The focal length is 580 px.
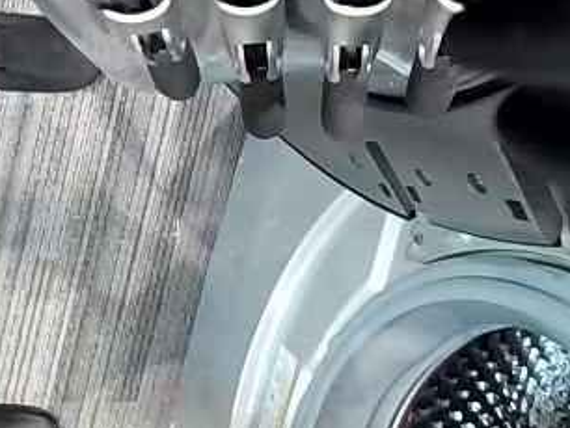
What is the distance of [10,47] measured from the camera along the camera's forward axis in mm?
493

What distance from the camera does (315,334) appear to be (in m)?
0.420

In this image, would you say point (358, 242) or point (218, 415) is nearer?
point (358, 242)

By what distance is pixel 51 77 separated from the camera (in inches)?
20.44

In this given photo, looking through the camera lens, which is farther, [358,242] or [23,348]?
[23,348]

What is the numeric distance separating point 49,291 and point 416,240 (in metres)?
0.419

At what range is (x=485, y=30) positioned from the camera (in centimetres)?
6.6

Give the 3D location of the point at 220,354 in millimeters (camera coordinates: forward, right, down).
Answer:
(551, -60, 133)

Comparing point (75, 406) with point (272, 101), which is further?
point (75, 406)

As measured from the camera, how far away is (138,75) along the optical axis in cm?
14.0

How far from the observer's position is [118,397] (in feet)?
2.164

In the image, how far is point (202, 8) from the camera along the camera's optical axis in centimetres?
14.0

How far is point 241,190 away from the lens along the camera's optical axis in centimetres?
57.9

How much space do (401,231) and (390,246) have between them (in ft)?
0.053

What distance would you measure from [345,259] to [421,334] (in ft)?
0.254

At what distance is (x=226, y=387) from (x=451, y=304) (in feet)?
0.860

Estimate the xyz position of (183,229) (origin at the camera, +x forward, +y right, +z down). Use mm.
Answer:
(645, -111, 18)

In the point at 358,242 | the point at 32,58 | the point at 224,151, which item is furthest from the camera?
the point at 224,151

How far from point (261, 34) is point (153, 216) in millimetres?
525

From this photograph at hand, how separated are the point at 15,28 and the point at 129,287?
0.918ft

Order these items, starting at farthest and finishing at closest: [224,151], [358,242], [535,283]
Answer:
[224,151] > [358,242] > [535,283]

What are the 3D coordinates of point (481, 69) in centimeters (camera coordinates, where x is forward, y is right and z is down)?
(7.3, 2.5, -1.9)

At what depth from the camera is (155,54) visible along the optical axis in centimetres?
12.9
